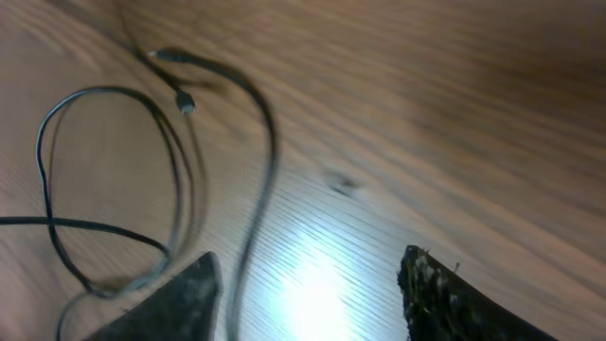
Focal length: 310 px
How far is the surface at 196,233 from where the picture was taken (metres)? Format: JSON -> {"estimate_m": 0.262}
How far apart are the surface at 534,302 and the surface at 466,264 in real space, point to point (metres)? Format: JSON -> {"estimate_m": 0.039}
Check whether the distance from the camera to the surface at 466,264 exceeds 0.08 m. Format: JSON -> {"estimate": true}
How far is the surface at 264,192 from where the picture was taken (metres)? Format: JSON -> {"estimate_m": 0.235}
